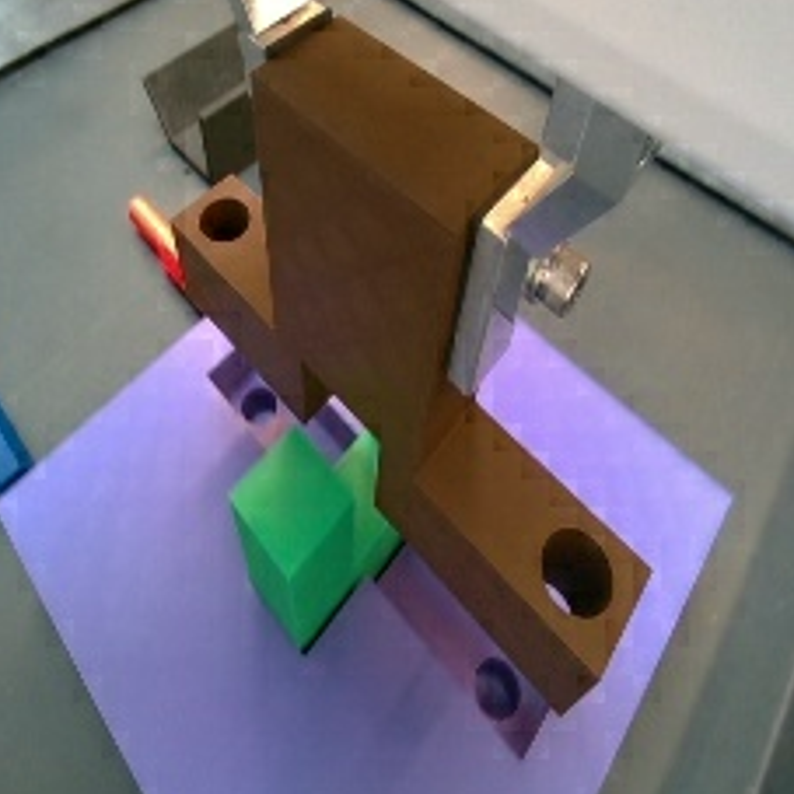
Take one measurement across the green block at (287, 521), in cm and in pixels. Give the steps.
Actual span ≈ 5.3 cm
Opposite edges: (249, 472), (341, 591)
Apparent span = √((341 − 249)² + (591 − 472)²) = 150 px
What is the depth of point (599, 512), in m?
0.235
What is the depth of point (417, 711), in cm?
19.8
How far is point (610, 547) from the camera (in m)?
0.157
